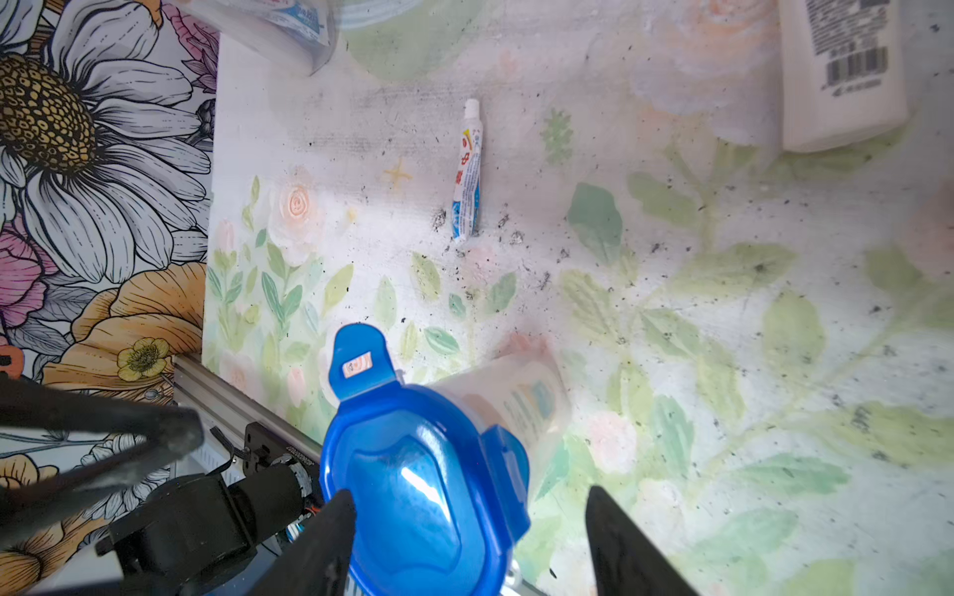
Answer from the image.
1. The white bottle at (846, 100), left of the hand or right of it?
I'd say right.
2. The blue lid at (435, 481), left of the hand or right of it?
I'd say left.
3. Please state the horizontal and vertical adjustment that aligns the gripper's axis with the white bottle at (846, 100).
It's 6.6 inches to the right and 3.9 inches up.
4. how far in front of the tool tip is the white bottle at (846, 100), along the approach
4.5 inches ahead.
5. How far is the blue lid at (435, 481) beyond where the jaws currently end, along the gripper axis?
The blue lid at (435, 481) is 0.9 inches ahead.
